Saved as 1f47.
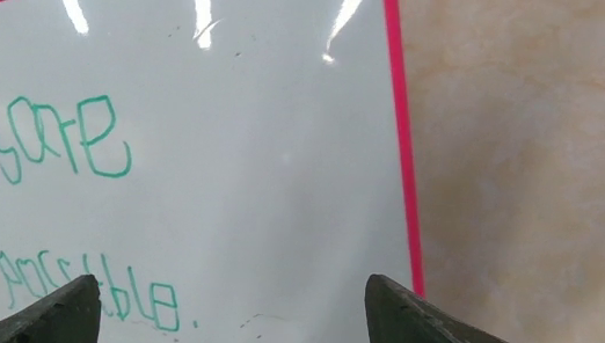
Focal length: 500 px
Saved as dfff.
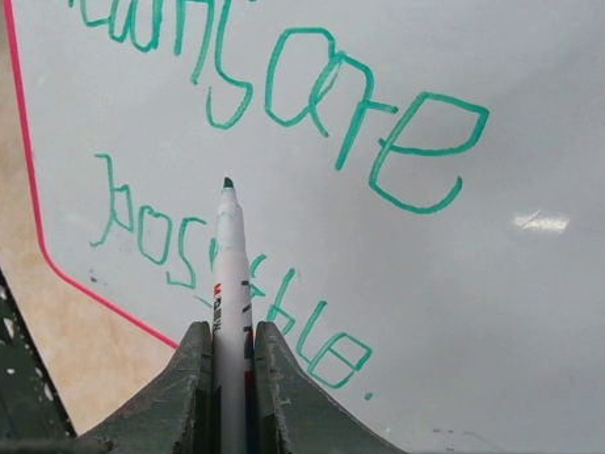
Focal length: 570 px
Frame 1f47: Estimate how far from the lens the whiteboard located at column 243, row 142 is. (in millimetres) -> 275
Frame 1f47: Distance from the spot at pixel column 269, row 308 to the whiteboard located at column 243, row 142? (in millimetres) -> 118
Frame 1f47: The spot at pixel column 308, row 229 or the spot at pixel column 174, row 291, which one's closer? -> spot at pixel column 308, row 229
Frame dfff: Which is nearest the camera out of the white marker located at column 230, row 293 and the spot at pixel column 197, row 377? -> spot at pixel column 197, row 377
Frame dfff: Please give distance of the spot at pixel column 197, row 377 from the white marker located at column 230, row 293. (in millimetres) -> 49
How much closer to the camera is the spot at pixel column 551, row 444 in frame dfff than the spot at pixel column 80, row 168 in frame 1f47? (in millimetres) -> 47
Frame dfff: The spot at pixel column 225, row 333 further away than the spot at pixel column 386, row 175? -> no
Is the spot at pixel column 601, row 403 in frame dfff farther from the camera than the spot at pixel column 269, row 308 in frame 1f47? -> no
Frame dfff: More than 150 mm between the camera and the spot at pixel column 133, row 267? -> yes
